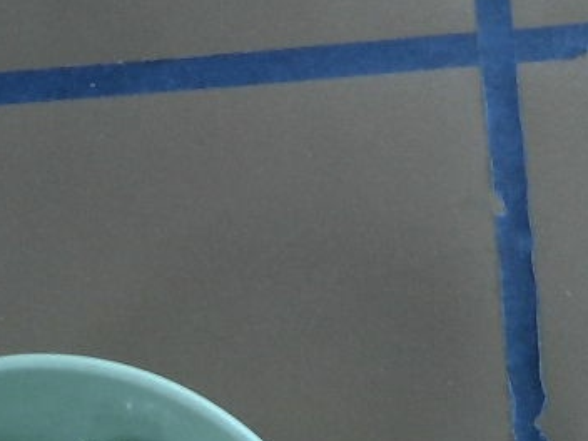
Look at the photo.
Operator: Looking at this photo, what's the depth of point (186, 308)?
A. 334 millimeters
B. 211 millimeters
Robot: B.
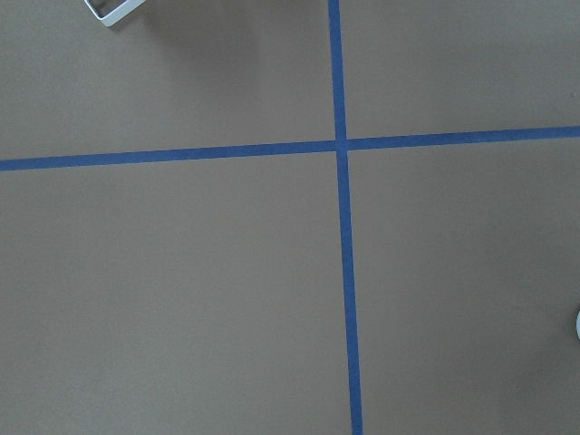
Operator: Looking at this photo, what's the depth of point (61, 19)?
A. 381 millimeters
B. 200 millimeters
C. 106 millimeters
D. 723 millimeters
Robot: A.
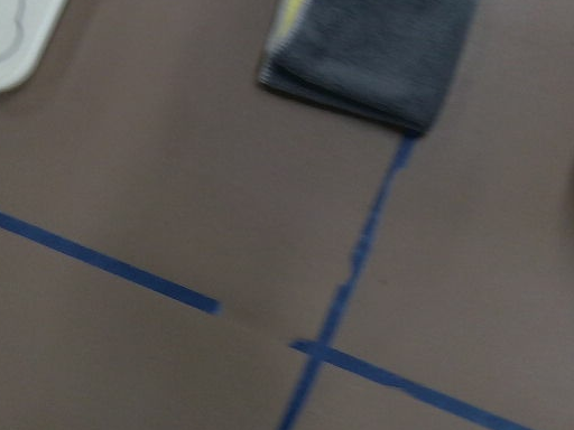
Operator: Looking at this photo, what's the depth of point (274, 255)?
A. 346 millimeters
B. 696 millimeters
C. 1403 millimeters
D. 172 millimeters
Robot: A.
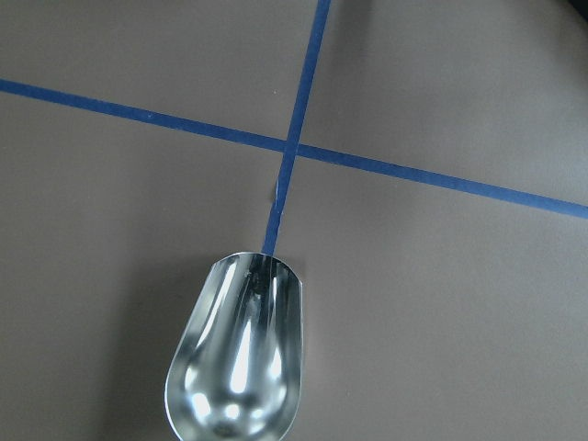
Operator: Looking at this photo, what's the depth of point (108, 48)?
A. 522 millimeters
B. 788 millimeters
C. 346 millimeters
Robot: C.
